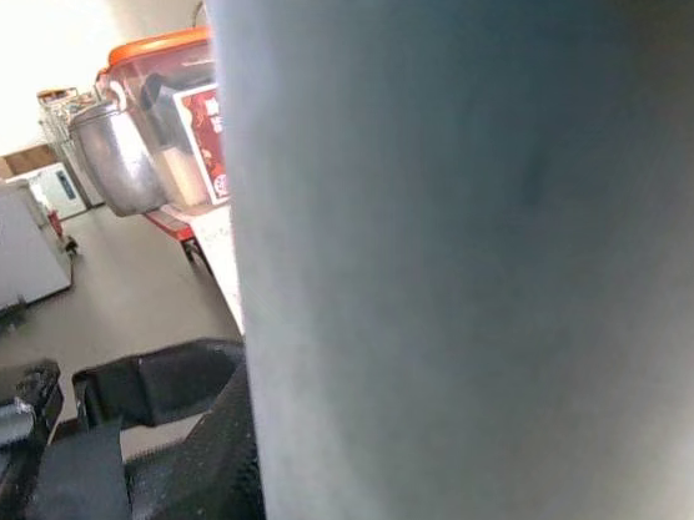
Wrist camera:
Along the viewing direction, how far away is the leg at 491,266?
44 mm
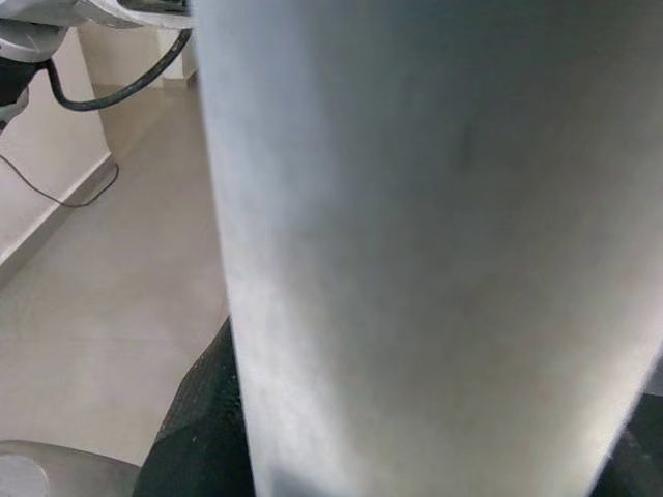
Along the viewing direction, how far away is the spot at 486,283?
49 mm
